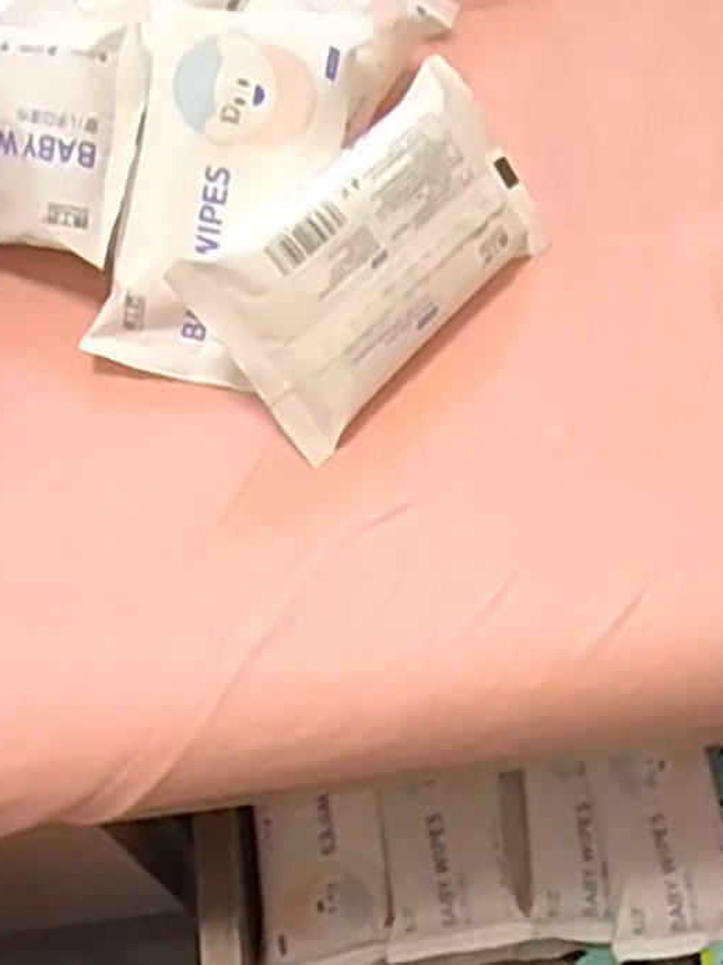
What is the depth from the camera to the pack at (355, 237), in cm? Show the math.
Edge pixels: (239, 371), (505, 155)
Real span across the view ≈ 10.3 cm
Span in the image = √((505 - 239)² + (371 - 155)²) = 343 px
Focal length ≈ 1080 px
Distance from the camera = focal length × real span / span in the image = 1080 × 10.3 / 343 = 32.4 cm
